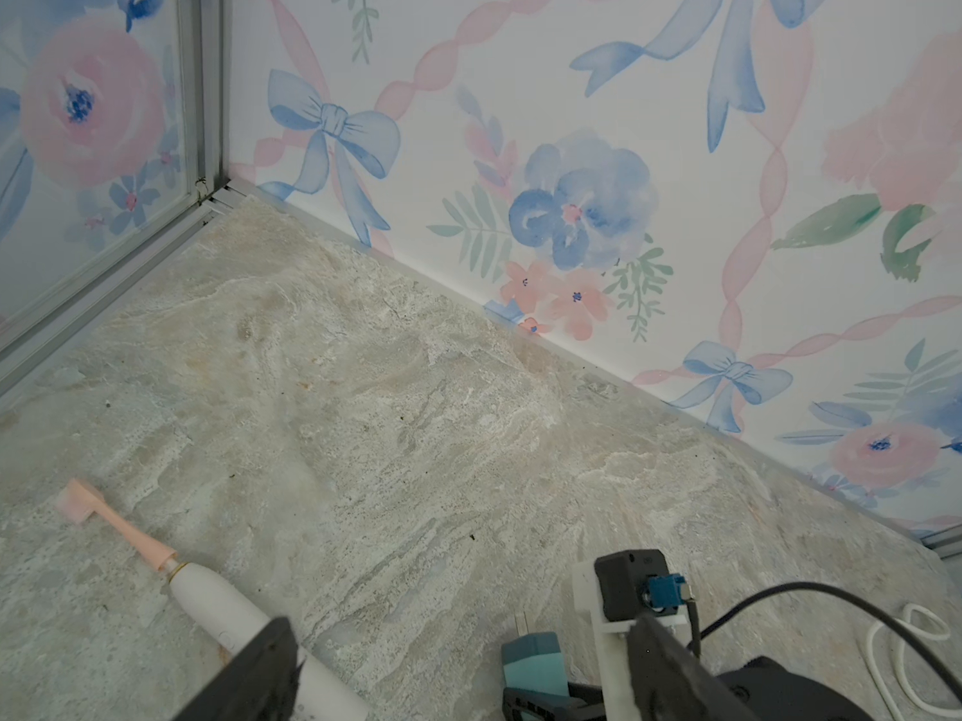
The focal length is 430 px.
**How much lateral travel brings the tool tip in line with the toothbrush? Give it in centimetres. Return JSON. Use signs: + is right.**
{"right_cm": -14.7}

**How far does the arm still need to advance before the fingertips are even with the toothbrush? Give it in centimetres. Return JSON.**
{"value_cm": 11.3}

